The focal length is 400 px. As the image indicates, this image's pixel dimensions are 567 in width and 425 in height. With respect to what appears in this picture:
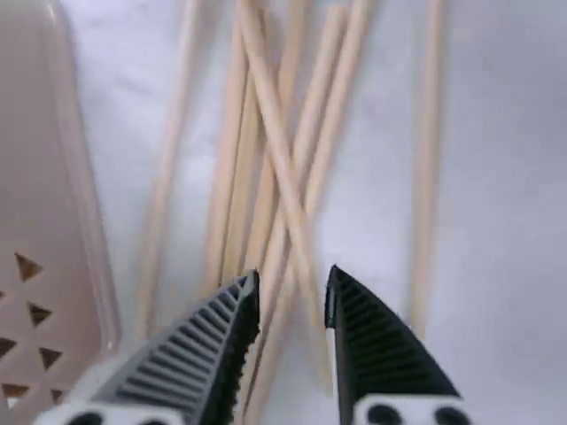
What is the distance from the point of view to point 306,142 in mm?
143

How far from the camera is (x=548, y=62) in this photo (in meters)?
0.128

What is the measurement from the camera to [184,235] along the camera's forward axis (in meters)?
0.160

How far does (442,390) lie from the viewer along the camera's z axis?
0.081 metres

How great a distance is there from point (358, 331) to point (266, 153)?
0.073 metres

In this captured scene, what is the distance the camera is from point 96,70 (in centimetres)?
14.4

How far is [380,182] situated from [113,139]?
0.332 feet

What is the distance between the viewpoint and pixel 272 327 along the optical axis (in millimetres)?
162

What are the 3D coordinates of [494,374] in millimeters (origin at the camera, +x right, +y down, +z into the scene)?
(87, 67, 166)

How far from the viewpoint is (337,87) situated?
137 millimetres

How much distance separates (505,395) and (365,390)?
12.1 cm

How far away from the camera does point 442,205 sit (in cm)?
14.7

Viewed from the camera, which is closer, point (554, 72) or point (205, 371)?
point (205, 371)

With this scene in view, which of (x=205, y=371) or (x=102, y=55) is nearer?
(x=205, y=371)

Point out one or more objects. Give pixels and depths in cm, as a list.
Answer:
- loose chopsticks (275, 159): 14.1 cm

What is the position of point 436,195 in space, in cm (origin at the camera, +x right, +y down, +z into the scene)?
(5.6, -0.6, 14.6)

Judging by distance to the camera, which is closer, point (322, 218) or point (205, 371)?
point (205, 371)
